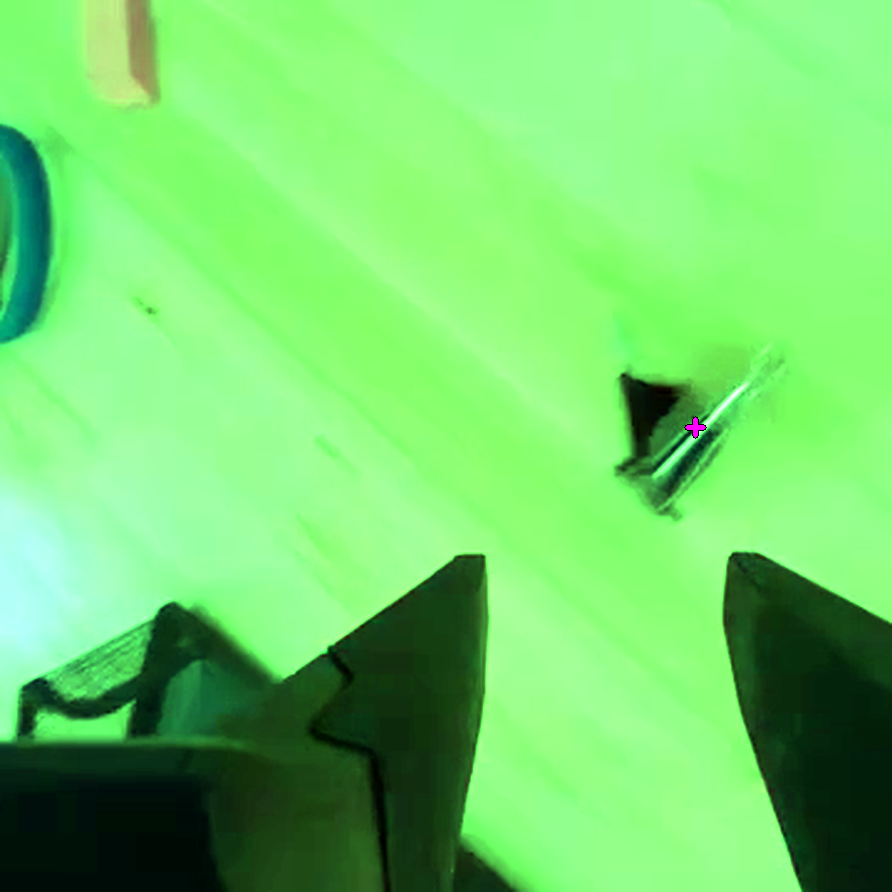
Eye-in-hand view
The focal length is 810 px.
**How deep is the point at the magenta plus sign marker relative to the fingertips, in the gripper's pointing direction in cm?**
4.1

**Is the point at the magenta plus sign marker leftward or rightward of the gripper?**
right

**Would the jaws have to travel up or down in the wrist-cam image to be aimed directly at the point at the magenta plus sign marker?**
up

